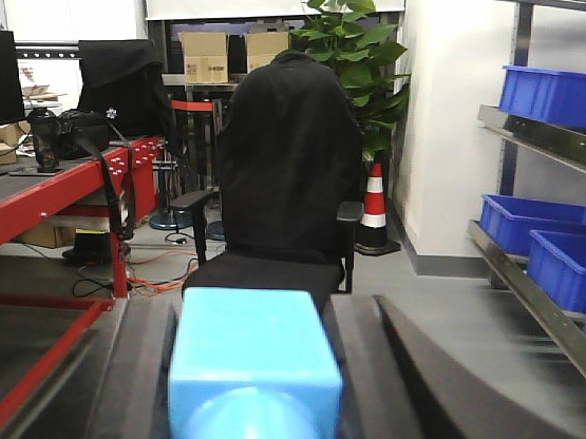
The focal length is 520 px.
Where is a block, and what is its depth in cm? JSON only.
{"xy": [254, 348], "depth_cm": 8.5}
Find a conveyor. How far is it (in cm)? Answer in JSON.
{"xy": [5, 221], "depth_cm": 138.6}
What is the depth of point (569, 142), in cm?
155.0
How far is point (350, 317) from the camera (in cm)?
9.7
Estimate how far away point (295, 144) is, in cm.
189.6
